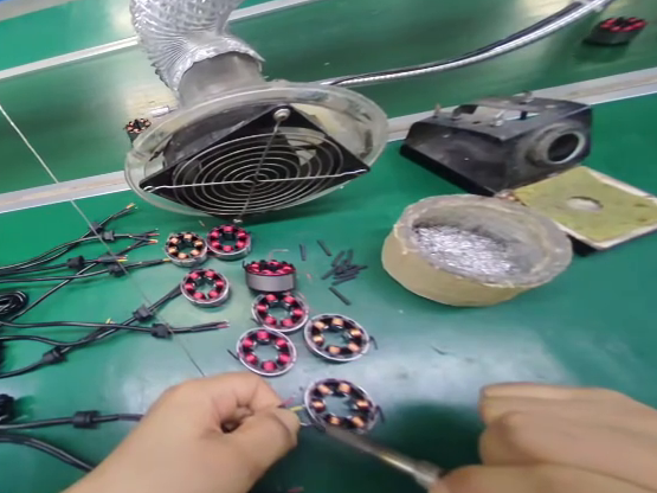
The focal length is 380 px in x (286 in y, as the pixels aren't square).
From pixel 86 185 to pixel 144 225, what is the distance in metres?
0.109

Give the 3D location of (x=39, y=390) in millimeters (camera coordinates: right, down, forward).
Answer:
(-232, 172, 280)

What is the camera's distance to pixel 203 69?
11.54 inches

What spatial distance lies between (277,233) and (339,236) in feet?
0.159

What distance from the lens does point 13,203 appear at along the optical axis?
13.07 inches

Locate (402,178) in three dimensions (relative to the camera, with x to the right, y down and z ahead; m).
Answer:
(0.060, -0.082, 0.400)

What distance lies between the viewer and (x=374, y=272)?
340 mm

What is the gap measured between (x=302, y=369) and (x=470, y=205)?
184mm

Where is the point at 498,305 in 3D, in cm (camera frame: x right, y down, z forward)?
(9.7, 4.7, 33.6)

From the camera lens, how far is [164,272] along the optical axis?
0.309 m

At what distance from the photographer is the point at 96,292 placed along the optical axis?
0.954ft

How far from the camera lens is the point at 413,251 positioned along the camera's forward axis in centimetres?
29.0

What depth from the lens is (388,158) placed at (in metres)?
0.405

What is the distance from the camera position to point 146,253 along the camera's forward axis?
31.5cm

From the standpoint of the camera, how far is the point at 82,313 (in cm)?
27.8
